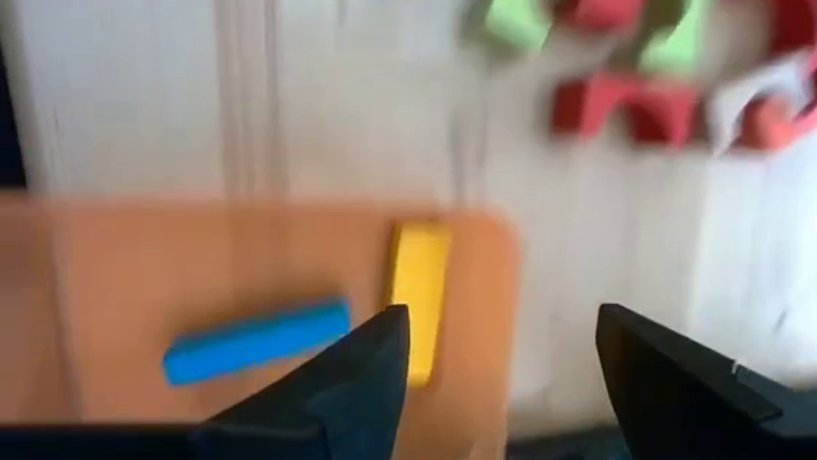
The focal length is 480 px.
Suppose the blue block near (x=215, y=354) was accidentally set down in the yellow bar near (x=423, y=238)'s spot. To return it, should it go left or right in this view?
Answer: left
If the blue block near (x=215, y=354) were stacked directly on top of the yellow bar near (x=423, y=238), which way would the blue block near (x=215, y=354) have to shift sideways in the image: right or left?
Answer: right
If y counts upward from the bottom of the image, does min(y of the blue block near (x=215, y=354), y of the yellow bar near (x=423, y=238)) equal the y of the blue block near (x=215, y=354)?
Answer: yes
